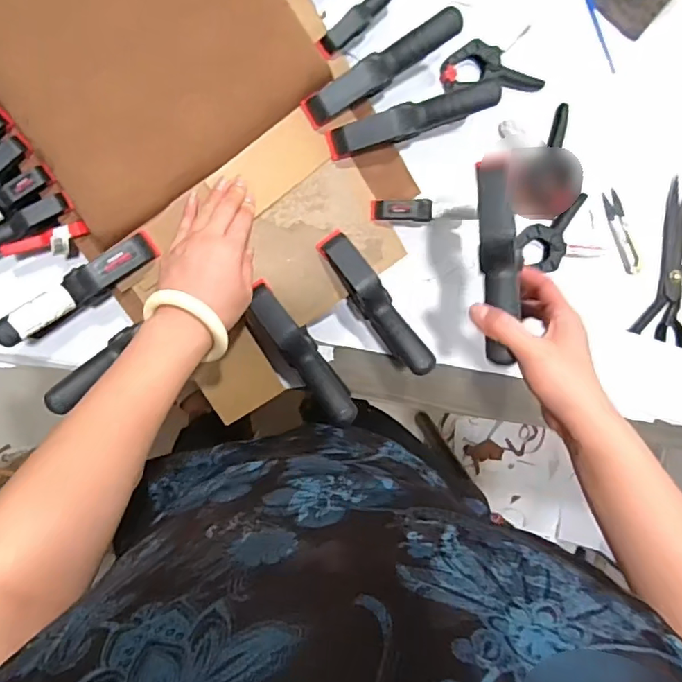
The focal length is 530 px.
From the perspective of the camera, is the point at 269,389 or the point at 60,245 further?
the point at 269,389

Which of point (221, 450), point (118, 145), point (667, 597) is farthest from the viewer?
point (221, 450)

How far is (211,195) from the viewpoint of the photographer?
0.516 m

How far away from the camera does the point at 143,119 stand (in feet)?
1.591

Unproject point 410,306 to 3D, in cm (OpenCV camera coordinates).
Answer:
(8.1, -4.2, 64.7)

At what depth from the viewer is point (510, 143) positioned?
62.0 cm

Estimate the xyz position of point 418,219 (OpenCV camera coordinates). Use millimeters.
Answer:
(79, -128, 562)

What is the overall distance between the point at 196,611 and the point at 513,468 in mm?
1446

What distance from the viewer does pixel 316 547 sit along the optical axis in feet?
0.861

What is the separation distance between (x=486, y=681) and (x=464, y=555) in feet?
0.203

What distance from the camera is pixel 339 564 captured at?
24.6cm

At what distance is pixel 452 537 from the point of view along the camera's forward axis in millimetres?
256

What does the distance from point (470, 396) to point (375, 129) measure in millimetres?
336

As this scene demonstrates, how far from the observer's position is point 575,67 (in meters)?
0.628

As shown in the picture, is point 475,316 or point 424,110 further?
point 424,110

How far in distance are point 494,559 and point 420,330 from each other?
0.424m

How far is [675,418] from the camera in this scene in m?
0.723

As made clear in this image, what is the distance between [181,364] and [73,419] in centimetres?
8.9

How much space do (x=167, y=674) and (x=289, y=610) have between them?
0.169 ft

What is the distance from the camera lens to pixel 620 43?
0.639 metres

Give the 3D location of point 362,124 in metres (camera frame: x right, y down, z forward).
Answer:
(0.020, -0.215, 0.523)

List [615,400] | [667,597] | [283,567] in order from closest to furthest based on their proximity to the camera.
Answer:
[283,567], [667,597], [615,400]

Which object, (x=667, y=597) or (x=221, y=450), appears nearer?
(x=667, y=597)
